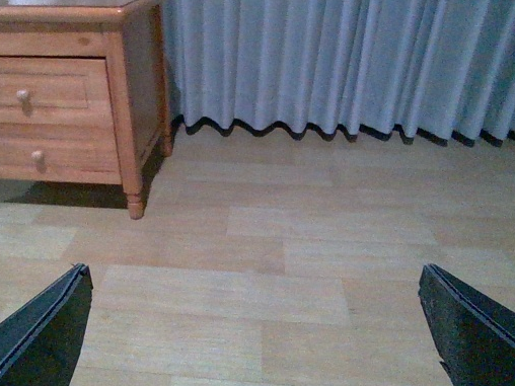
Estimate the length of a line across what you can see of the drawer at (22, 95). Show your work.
Actual size ≈ 13.7 cm
Endpoints: (22, 123), (23, 58)
Size in the image = √((23 - 22)² + (123 - 58)²) = 65 px
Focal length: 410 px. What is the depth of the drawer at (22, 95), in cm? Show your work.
Depth = focal length × actual size / size in the image = 410 × 13.7 / 65 = 86.4 cm
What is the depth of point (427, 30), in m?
1.087
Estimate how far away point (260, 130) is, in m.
1.333
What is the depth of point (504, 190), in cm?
116.9
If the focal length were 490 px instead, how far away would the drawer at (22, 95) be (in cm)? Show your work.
Depth = focal length × actual size / size in the image = 490 × 13.7 / 65 = 103.3 cm
